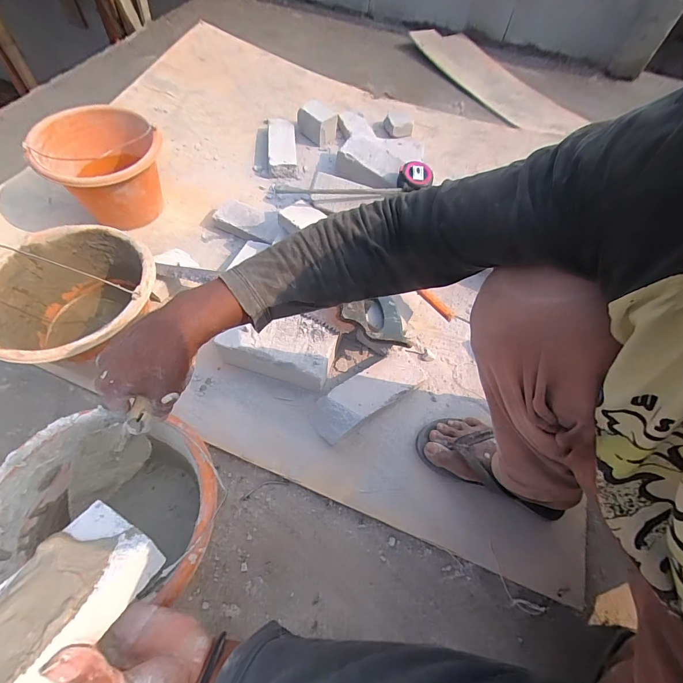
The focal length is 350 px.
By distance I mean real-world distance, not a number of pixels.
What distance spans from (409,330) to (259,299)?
0.47m

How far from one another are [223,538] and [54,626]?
1.039ft

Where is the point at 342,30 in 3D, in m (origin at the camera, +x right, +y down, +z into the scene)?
(0.007, -1.614, 1.812)

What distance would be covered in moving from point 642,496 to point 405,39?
7.174 feet

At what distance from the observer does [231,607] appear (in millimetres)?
482

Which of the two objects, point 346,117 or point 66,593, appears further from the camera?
point 346,117

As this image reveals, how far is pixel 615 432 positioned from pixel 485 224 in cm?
17.4

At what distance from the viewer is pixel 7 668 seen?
0.21 metres

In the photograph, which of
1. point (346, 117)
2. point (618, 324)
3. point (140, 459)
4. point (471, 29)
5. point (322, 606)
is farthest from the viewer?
point (471, 29)

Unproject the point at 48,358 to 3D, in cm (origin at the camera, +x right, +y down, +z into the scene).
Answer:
(-39.6, 2.3, 47.2)

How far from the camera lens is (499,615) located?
50.2 centimetres

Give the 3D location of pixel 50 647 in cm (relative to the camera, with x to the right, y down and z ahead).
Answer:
(-18.9, 19.8, 22.7)

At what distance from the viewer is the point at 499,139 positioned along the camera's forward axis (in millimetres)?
1168

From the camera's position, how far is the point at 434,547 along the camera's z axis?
53.6cm

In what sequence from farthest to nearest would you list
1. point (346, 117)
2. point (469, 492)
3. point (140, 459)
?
point (346, 117), point (469, 492), point (140, 459)

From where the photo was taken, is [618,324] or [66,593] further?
[66,593]

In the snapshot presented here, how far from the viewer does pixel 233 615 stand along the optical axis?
478 millimetres

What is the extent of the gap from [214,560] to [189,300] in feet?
1.37

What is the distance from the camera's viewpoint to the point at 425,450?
581 mm

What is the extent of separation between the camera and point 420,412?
63.7cm

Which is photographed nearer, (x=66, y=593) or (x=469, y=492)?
(x=66, y=593)

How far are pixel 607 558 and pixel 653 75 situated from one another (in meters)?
2.14

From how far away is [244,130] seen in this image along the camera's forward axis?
1115mm
